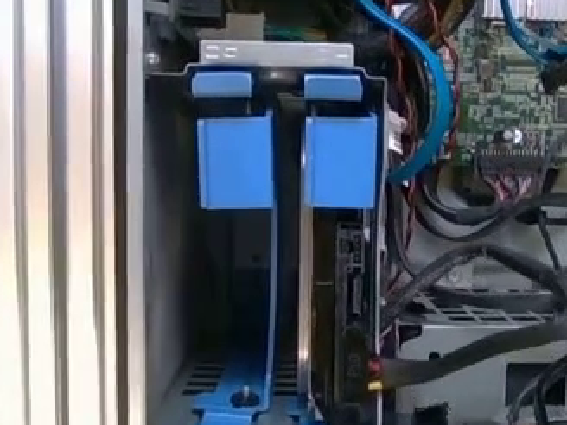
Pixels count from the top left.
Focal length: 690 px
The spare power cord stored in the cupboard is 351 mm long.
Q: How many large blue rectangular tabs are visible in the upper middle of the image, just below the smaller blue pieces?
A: There are two large blue rectangular tabs.
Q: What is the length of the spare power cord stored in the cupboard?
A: 351 mm
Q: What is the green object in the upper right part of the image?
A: A circuit board
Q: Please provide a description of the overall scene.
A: The image shows the interior of a computer case, with a dark metal drive bay holding blue carriers in the centre. To the right are a green circuit board and several black, blue and red cables. A light-coloured surface with vertical ridges or stripes occupies the left side.
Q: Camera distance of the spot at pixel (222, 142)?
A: Depth: 19.8 centimeters.
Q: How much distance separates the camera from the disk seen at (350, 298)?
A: It's about 20.5 centimeters away.
